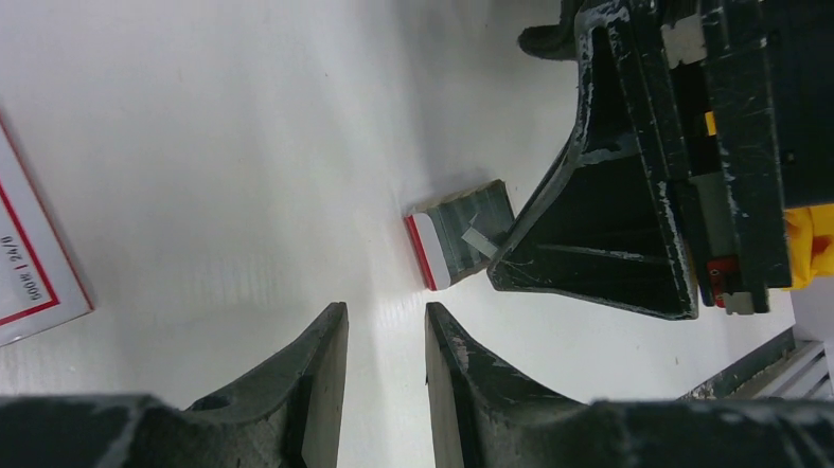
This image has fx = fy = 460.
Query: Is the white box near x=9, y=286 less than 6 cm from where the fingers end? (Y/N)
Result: N
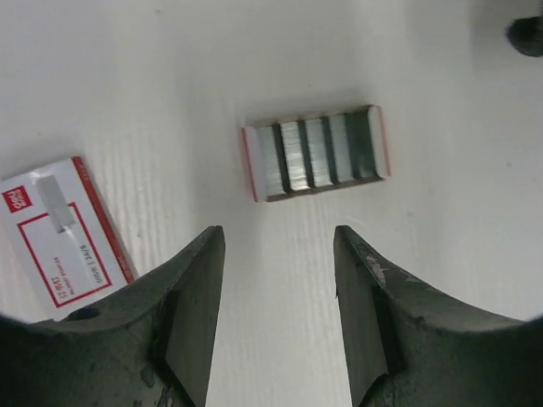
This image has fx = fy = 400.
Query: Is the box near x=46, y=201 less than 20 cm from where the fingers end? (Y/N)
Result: Y
